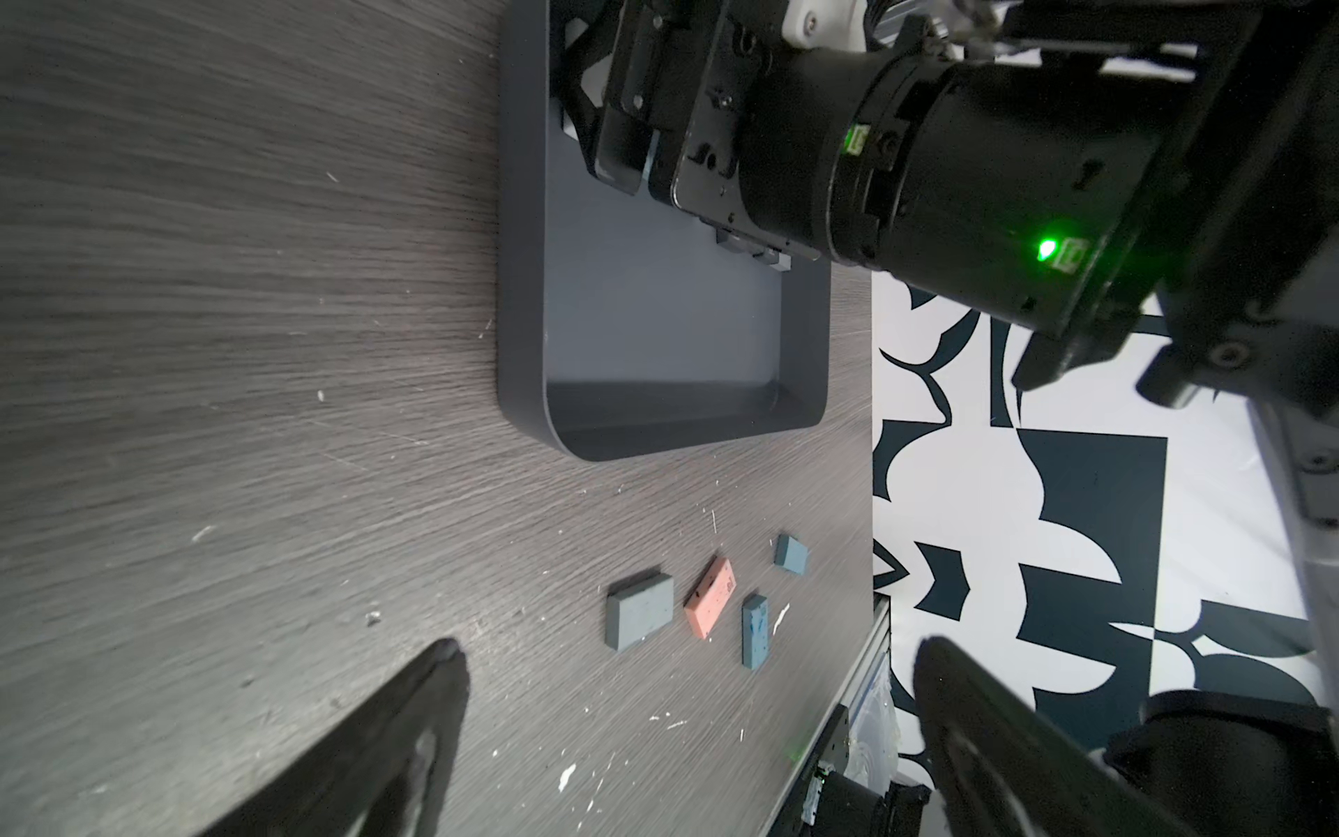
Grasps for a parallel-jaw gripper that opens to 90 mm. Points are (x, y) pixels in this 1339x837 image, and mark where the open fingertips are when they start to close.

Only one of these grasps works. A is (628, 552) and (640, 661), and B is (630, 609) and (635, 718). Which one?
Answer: A

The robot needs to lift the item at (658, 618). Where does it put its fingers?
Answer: [[636, 650], [637, 562]]

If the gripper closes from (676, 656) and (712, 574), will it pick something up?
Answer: No

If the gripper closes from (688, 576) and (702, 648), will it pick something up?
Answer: Yes

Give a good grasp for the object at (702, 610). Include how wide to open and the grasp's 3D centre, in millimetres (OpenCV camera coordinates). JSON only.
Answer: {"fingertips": [[681, 575], [729, 611]], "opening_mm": 75, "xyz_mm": [18, 123, 319]}

